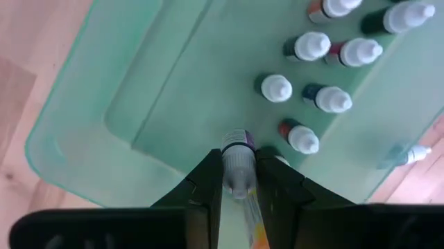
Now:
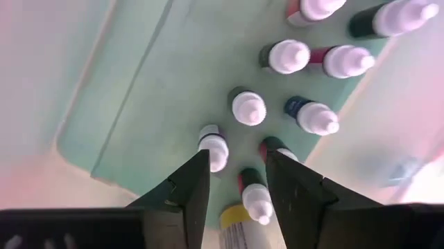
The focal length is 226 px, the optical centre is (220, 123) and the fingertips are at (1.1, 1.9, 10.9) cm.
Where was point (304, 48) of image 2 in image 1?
[326, 39]
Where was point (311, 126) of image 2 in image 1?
[327, 105]
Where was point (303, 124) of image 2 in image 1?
[320, 104]
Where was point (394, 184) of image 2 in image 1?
[385, 167]
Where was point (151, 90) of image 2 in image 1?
[189, 74]
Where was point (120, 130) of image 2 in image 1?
[159, 109]
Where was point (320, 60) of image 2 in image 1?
[337, 51]
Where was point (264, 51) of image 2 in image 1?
[289, 42]
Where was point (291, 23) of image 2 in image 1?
[312, 20]
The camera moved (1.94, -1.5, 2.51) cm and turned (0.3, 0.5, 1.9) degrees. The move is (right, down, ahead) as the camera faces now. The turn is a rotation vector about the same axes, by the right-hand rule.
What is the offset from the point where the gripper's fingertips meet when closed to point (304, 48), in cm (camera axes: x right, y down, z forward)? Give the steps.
In image 1: (326, 39)
Lens distortion: small
Corrected for the turn = (326, 39) rotated by (-0.3, -0.5, -1.9) degrees = (321, 37)
Parallax in x = 321 − 304 = 17 px
Pixels from centre = 321 − 220 = 101 px
Depth = (focal length × move right − pixels from centre × move ahead) ÷ parallax = (226 × 1.94 − 101 × 2.51) ÷ 17 = (438.44 − 253.51) ÷ 17 = 184.93 ÷ 17 = 10.9 cm
Right of the camera = (x − centre x) × depth ÷ focal length = (304 − 220) × 10.9 ÷ 226 = 4.1 cm
Down from the camera = (y − centre y) × depth ÷ focal length = (48 − 123) × 10.9 ÷ 226 = -3.6 cm
From the fingertips = (right, down, depth) − fingertips = (4.1, -3.6, 10.9) − (1.1, 1.9, 10.9) = (3.0, -5.5, 0.0) cm
Between the fingers? no
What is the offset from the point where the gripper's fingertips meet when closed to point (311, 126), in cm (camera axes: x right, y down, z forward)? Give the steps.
In image 1: (327, 105)
Lens distortion: small
Corrected for the turn = (327, 105) rotated by (-0.3, -0.5, -1.9) degrees = (324, 103)
Parallax in y = 103 − 126 = -23 px
Pixels from centre = 103 − 123 = -20 px
Depth = (focal length × move down − pixels from centre × move ahead) ÷ parallax = (226 × (-1.5) − (-20) × 2.51) ÷ (-23) = (-339 − (-50.2)) ÷ (-23) = -288.8 ÷ (-23) = 12.6 cm
Right of the camera = (x − centre x) × depth ÷ focal length = (311 − 220) × 12.6 ÷ 226 = 5.1 cm
Down from the camera = (y − centre y) × depth ÷ focal length = (126 − 123) × 12.6 ÷ 226 = 0.2 cm
From the fingertips = (right, down, depth) − fingertips = (5.1, 0.2, 12.6) − (1.1, 1.9, 10.9) = (4.0, -1.7, 1.7) cm
Between the fingers? no
